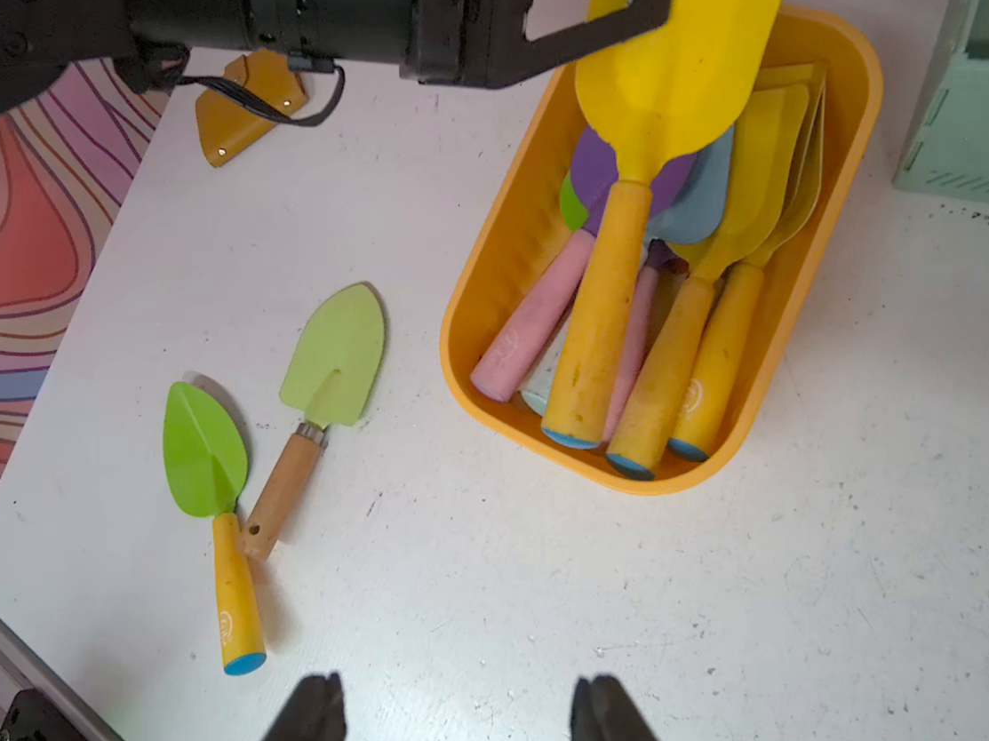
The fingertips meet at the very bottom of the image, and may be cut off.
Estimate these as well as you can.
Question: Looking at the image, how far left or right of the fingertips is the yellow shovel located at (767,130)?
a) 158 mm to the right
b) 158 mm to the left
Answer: a)

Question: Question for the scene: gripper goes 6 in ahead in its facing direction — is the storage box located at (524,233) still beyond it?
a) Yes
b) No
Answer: a)

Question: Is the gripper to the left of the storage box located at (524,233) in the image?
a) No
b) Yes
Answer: b)

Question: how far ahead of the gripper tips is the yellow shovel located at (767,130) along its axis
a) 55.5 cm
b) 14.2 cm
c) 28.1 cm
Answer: c)

